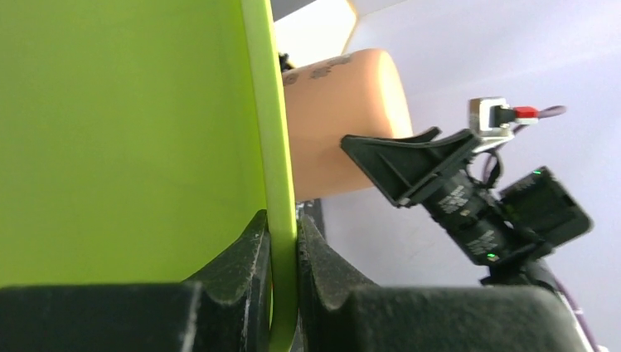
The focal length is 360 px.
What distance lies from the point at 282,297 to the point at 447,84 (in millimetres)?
806

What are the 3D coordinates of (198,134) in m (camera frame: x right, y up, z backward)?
(-0.048, 0.018, -0.152)

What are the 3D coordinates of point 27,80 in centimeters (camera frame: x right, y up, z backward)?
(-12.4, 4.2, -14.8)

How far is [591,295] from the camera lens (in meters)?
0.673

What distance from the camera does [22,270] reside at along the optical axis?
16.5 centimetres

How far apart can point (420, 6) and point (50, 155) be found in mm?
897

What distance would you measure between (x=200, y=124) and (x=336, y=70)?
1.297ft

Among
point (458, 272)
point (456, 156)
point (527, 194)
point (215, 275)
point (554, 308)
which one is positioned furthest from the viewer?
point (458, 272)

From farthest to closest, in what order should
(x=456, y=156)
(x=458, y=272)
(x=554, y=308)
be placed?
(x=458, y=272)
(x=456, y=156)
(x=554, y=308)

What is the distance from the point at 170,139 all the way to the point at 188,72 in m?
0.030

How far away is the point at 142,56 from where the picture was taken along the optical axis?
0.481 ft

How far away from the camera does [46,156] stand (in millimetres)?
156

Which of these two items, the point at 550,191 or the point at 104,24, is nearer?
the point at 104,24

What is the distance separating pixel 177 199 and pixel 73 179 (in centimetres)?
5.1

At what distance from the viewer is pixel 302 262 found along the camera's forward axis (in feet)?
0.300

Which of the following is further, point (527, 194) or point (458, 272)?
point (458, 272)

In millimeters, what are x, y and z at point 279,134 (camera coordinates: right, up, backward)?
(-10, 13, -113)

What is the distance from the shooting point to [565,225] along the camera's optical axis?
0.357 meters

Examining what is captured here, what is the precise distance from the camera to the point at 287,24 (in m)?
0.693

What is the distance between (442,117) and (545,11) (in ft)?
0.939

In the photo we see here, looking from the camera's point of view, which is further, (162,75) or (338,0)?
(338,0)

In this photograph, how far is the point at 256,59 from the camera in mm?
109

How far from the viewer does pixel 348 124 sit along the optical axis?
0.491m
